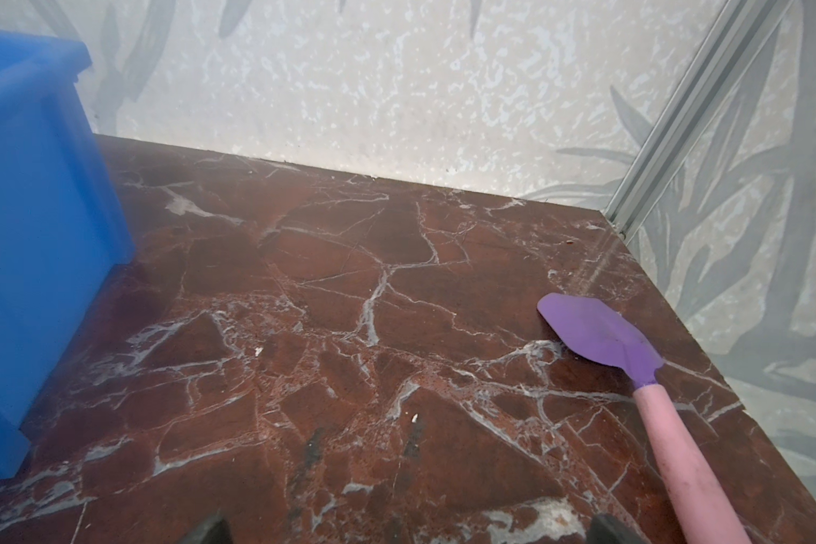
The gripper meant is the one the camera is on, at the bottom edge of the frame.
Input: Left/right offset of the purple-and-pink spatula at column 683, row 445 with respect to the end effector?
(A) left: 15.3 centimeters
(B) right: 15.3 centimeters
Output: B
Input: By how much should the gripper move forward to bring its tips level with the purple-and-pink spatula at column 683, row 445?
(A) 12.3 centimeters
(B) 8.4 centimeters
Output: B
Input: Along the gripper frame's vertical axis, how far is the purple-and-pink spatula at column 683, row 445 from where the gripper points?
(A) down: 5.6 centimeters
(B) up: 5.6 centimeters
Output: A
